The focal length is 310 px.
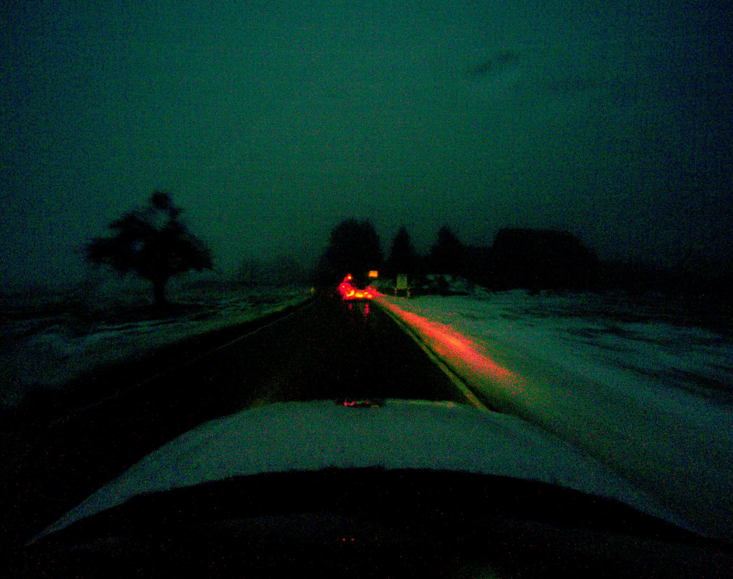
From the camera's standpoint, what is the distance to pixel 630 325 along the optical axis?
1032cm

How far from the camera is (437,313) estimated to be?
14.6 metres

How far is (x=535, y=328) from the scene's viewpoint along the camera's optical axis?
32.2ft

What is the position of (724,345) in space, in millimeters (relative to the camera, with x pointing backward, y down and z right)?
(-7239, 1241, 8061)

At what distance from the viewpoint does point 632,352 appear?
675cm

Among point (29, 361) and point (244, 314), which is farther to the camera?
point (244, 314)

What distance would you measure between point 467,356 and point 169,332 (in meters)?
8.50

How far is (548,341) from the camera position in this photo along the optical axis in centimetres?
777

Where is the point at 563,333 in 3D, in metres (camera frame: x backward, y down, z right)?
(-8.91, 1.22, 5.56)

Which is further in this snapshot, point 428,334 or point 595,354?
point 428,334

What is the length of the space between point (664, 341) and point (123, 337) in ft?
48.6

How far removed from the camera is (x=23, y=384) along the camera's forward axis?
461 cm

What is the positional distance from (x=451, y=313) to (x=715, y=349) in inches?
355

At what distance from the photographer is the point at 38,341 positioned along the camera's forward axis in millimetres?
8923

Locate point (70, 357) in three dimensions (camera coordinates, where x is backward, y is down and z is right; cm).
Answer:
(-634, 140, -623)

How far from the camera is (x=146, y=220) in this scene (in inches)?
648

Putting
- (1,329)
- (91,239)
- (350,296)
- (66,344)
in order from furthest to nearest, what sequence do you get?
(350,296), (91,239), (1,329), (66,344)

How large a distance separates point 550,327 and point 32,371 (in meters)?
12.6

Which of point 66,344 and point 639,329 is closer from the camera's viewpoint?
point 66,344

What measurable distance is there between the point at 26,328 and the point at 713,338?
20.9m

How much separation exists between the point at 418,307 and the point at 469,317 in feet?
15.4

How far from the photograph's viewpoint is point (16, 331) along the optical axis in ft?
34.7

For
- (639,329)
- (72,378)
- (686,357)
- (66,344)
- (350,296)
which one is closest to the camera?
(72,378)
